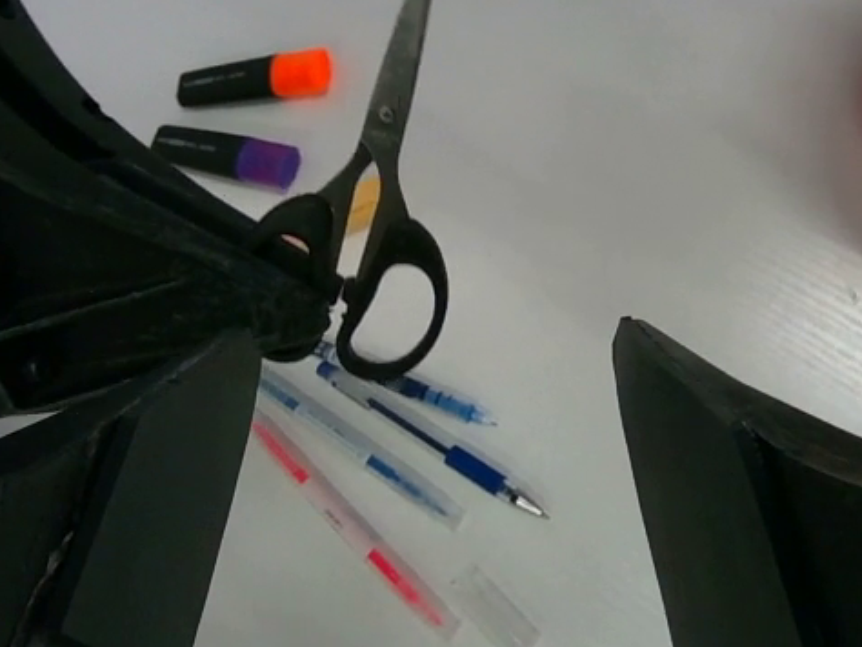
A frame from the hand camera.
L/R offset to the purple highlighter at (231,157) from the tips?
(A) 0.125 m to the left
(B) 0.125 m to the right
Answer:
A
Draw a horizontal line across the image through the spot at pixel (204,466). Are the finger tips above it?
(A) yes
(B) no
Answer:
A
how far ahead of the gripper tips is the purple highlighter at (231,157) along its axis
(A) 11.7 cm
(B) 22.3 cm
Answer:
B
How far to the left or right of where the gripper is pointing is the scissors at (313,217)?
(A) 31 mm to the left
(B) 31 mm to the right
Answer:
A
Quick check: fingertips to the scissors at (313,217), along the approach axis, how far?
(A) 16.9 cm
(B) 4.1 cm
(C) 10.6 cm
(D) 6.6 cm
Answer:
B
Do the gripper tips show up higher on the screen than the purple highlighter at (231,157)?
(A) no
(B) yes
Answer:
A
